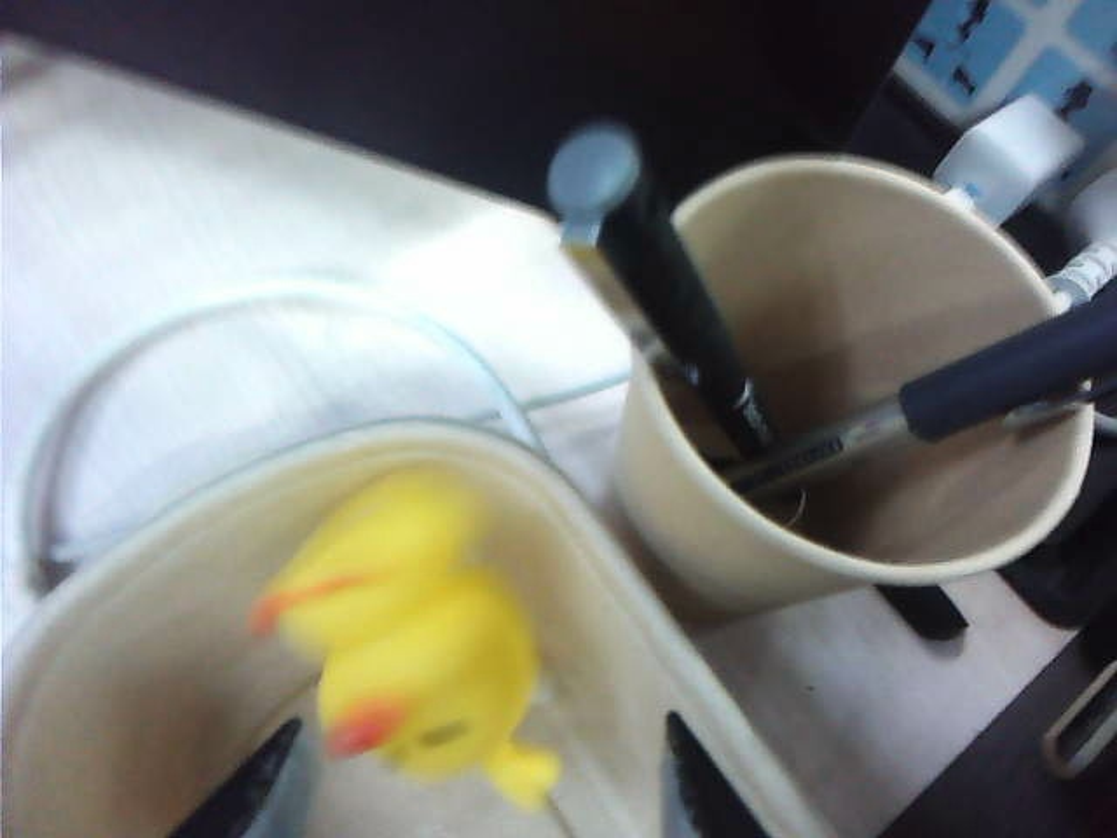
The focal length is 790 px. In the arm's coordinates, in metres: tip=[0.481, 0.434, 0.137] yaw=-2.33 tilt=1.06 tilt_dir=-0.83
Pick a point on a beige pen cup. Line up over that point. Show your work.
Beige pen cup: pixel (838, 374)
Going straight down, the gripper lands at: (481, 772)
Error right in the picture ~ 0.068 m
Error up in the picture ~ 0.075 m
Picture right, in the arm's axes = (cos(yaw), sin(yaw)) = (cos(-2.33), sin(-2.33)) = (-0.688, -0.725)
Picture up, in the arm's axes = (-sin(yaw), cos(yaw)) = (0.725, -0.688)
Move = error right * picture right + error up * picture up = 0.068 * (-0.688, -0.725) + 0.075 * (0.725, -0.688) = (0.008, -0.101) m
Goal = tip + move = (0.481, 0.434) + (0.008, -0.101) = (0.489, 0.333) m
Length of the move = sqrt(0.008**2 + (-0.101)**2) = 0.101 m
Lined up already (within 0.02 m)? 0.101 >= 0.02, so no
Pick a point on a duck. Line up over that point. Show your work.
Duck: pixel (411, 638)
Going straight down, the gripper lands at: (481, 772)
Error right in the picture ~ -0.015 m
Error up in the picture ~ 0.022 m
Picture right, in the arm's axes = (cos(yaw), sin(yaw)) = (cos(-2.33), sin(-2.33)) = (-0.688, -0.725)
Picture up, in the arm's axes = (-sin(yaw), cos(yaw)) = (0.725, -0.688)
Move = error right * picture right + error up * picture up = -0.015 * (-0.688, -0.725) + 0.022 * (0.725, -0.688) = (0.026, -0.004) m
Goal = tip + move = (0.481, 0.434) + (0.026, -0.004) = (0.507, 0.430) m
Length of the move = sqrt(0.026**2 + (-0.004)**2) = 0.026 m
Lined up already (within 0.02 m)? 0.026 >= 0.02, so no
